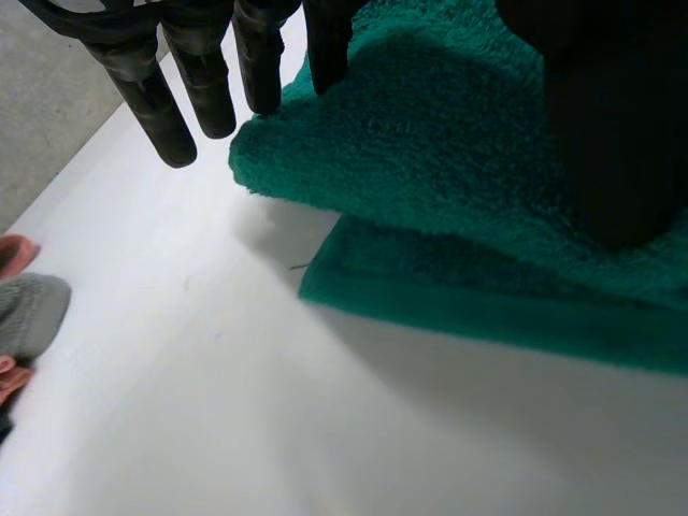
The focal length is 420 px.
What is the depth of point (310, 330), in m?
0.16
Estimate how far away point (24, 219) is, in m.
0.56
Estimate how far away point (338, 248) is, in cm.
16.7
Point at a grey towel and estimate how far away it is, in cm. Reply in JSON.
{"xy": [34, 300], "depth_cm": 27.2}
